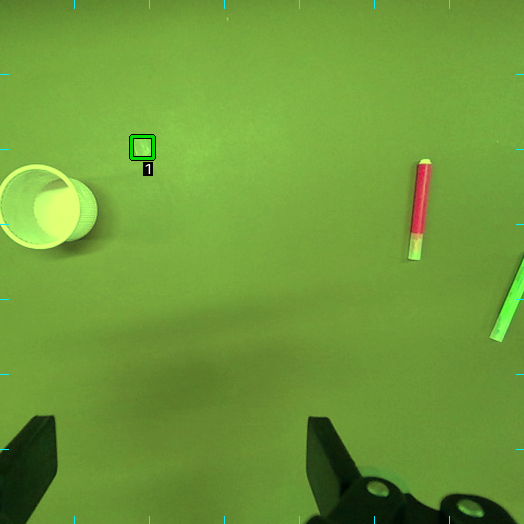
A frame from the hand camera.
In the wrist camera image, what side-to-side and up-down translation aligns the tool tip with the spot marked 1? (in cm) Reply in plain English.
Needs 7.4 cm to the left and 17.8 cm up to point at the spot marked 1.
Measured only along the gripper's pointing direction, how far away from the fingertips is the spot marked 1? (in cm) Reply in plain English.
Estimated 38.9 cm.
